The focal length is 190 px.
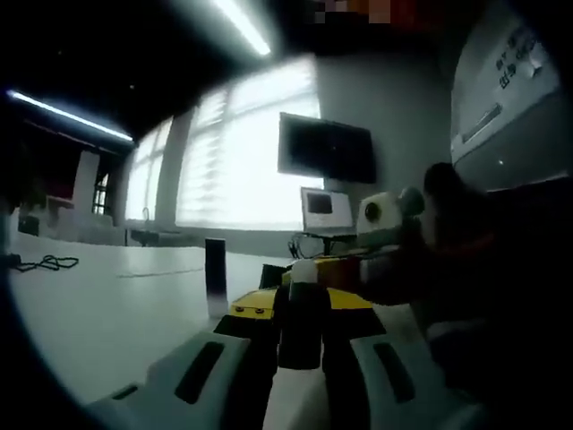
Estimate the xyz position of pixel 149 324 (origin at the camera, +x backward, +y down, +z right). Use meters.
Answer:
(-0.163, 0.158, -0.193)

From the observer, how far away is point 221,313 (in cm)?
24.2

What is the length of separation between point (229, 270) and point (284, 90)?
1809mm

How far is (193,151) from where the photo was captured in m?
2.105

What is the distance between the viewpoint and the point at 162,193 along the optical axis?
2270 millimetres

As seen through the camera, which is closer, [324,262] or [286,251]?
[324,262]

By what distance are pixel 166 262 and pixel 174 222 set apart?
176.1cm

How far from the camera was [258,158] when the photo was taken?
1.662 meters

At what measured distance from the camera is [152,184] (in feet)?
8.051

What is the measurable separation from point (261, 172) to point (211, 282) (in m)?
1.440

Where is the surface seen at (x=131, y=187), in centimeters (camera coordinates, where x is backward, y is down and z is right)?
(-288.5, -40.7, -334.9)

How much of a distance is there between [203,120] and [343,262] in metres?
2.655

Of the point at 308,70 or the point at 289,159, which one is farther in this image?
the point at 308,70

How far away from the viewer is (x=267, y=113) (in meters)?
1.729

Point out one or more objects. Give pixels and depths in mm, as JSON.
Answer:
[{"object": "bottle", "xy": [303, 309], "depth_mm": 88}]

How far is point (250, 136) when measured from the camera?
1755 mm

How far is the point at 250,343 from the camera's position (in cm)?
5.8
